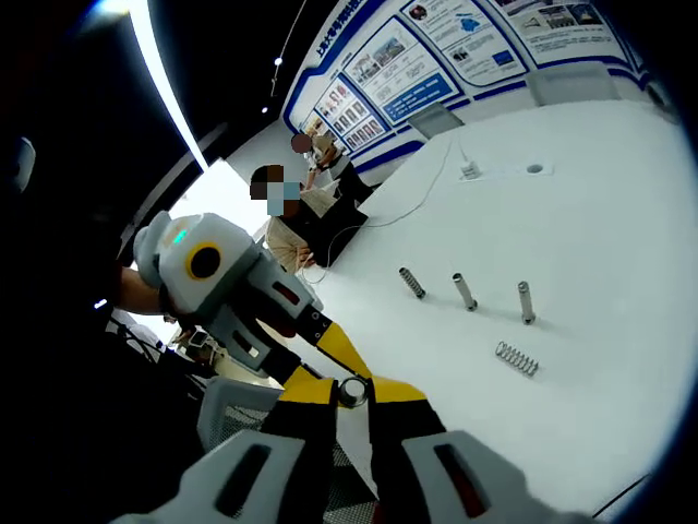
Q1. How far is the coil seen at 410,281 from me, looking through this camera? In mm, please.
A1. I'd estimate 321 millimeters.

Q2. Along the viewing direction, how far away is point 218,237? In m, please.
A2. About 0.128 meters from the camera.

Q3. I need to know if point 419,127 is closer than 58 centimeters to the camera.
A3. No

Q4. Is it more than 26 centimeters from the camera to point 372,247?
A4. Yes

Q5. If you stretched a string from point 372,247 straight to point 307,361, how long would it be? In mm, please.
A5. Roughly 316 millimeters in a straight line.

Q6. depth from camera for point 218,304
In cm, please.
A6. Approximately 15.5 centimeters.

